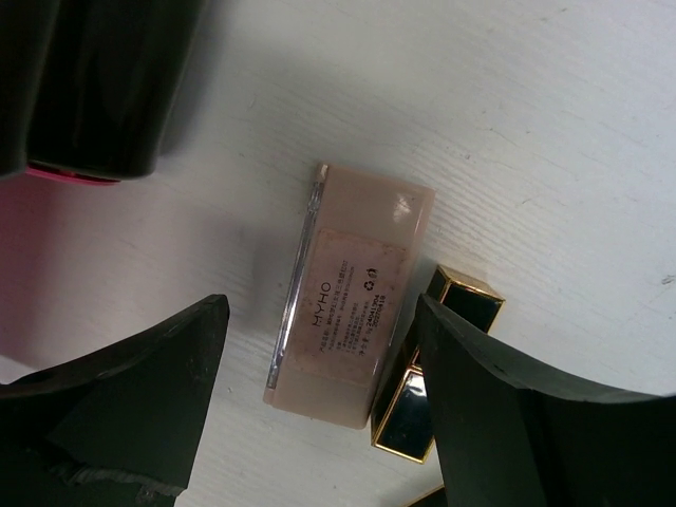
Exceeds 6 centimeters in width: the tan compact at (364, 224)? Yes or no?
No
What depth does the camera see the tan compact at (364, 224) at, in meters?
Approx. 0.156 meters
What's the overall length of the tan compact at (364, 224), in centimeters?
Approx. 10.4 centimeters
